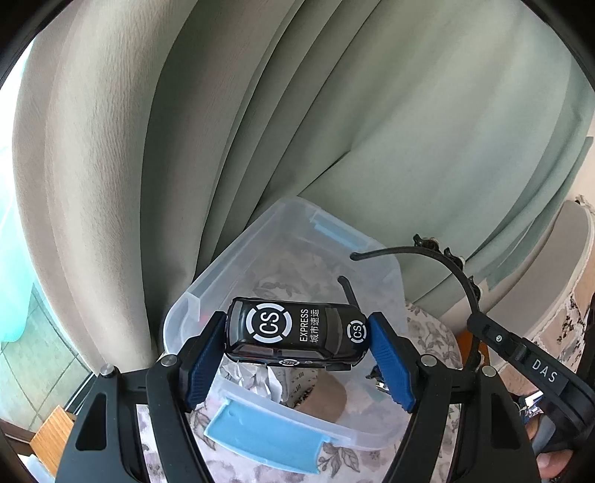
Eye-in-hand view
Q1. Is it the case that the spot at (216, 113) is closer to the camera than the spot at (358, 417)? (Y/N)
A1. Y

Q2. How far is the spot at (258, 339) from where the picture was taken?
A2. 9.0 centimeters

Q3. In the actual world, the spot at (245, 333) is how far from the spot at (258, 339)?
A3. 0.6 centimeters

Q4. how far away is the spot at (191, 155) from the camera in this shot
A4. 16.4 centimeters

Q5. How far is the spot at (282, 446) away from the spot at (416, 130)?
A5. 42.4 centimeters

Q6. Of the two, the spot at (245, 333) and the spot at (416, 130), which one is farther back?
A6. the spot at (416, 130)

Q7. The spot at (282, 446) — depth?
A7. 12.2 centimeters

